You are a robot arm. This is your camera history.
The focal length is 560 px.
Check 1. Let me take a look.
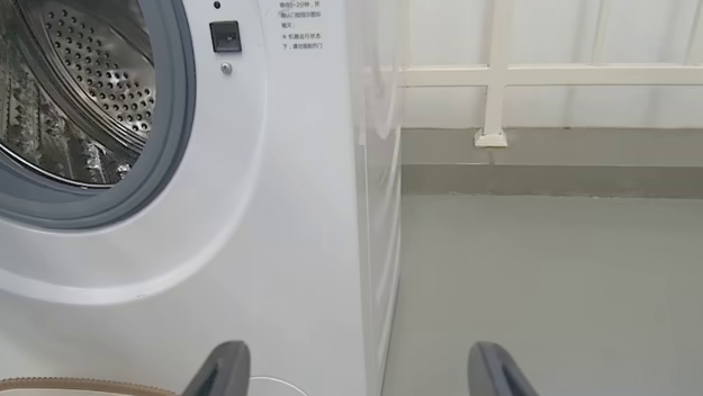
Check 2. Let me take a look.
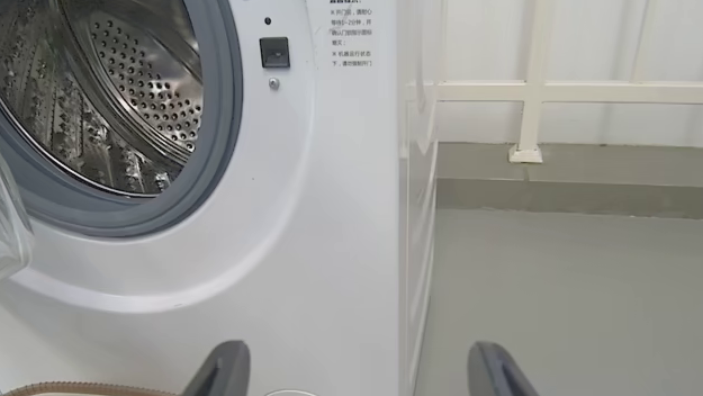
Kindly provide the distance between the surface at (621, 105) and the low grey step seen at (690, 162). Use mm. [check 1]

237

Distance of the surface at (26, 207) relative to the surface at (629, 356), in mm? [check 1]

738

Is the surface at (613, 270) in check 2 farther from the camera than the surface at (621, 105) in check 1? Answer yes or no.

no

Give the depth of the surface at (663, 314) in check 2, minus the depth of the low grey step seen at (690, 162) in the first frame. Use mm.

-313

